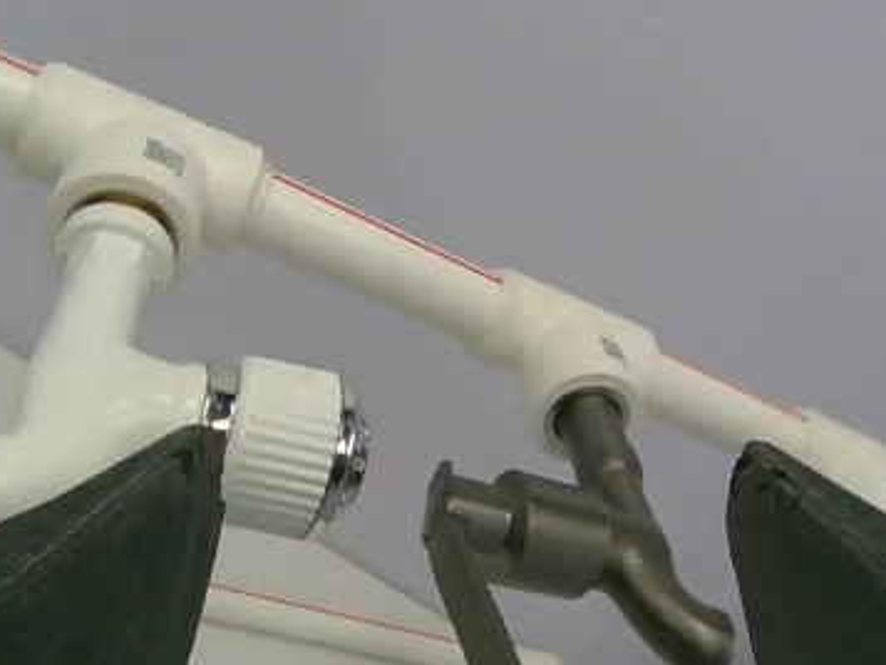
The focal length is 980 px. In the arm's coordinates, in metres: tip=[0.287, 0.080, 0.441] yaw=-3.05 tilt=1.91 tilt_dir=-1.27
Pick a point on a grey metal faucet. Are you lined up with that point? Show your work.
Grey metal faucet: pixel (524, 532)
Going straight down, the gripper lands: below the picture
Error right in the picture ≈ 0.041 m
Error up in the picture ≈ 0.057 m
Picture right, in the arm's axes = (cos(yaw), sin(yaw)) = (cos(-3.05), sin(-3.05)) = (-0.996, -0.091)
Picture up, in the arm's axes = (-sin(yaw), cos(yaw)) = (0.091, -0.996)
Move = error right · picture right + error up · picture up = 0.041 · (-0.996, -0.091) + 0.057 · (0.091, -0.996) = (-0.036, -0.061) m
Goal = tip + move = (0.287, 0.080) + (-0.036, -0.061) = (0.251, 0.019) m
Length of the move = √((-0.036)² + (-0.061)²) = 0.071 m
Lined up (within 0.02 m)? 0.071 ≥ 0.02, so no
